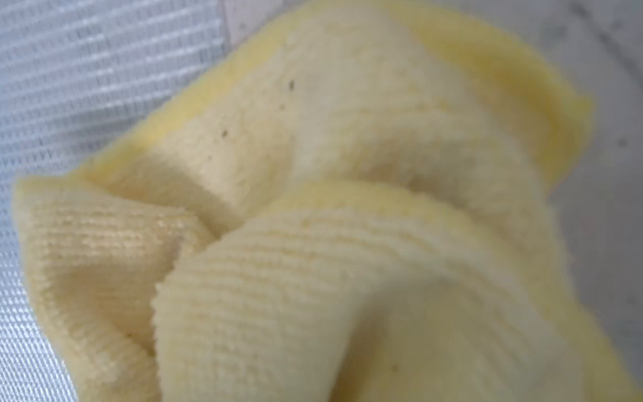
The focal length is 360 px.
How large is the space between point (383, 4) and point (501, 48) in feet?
0.064

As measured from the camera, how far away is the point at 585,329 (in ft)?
0.250

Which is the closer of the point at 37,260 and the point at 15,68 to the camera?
the point at 37,260

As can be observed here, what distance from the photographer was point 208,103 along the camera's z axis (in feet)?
0.230

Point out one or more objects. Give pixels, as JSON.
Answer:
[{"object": "crumpled yellow cloth", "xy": [349, 259]}]

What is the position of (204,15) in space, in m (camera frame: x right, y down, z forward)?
(-0.024, -0.034, 0.073)

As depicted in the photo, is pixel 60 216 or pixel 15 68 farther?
pixel 15 68

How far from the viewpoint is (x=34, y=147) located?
0.089 m

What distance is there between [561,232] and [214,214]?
0.214 feet

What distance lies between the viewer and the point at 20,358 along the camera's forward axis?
0.121m

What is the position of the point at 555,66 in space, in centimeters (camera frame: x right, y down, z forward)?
(3.6, -1.9, 6.9)

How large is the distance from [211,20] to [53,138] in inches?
2.11

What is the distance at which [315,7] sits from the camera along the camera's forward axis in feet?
0.218

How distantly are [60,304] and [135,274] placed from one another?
0.015m

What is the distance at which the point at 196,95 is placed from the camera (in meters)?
0.070

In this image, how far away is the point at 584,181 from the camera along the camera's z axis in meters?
0.074

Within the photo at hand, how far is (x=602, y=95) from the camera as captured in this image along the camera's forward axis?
0.229ft
